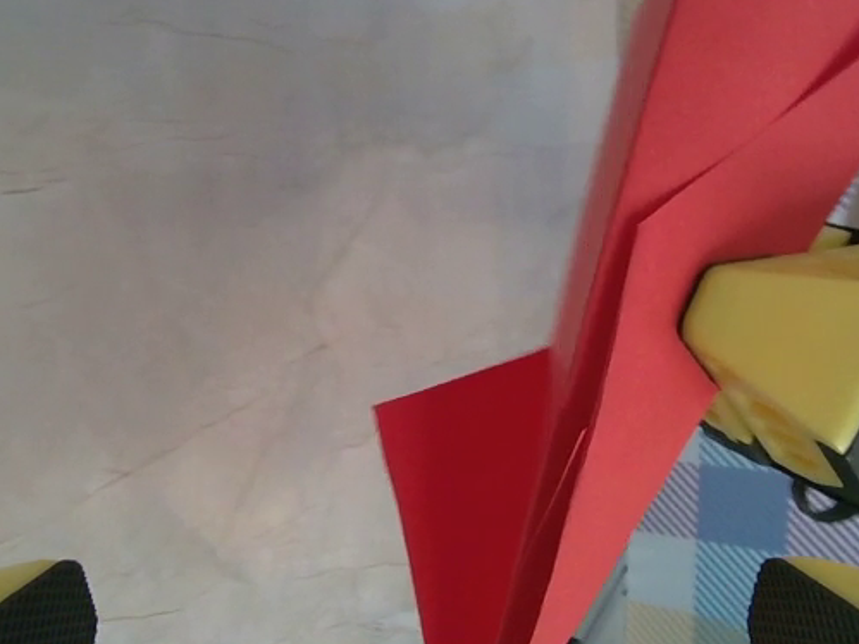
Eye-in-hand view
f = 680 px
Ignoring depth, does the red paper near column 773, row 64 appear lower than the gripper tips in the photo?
No.
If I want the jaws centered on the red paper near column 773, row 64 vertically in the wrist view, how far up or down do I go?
6.3cm up.
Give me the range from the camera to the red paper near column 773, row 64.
12.4cm.
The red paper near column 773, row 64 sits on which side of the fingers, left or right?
Right.
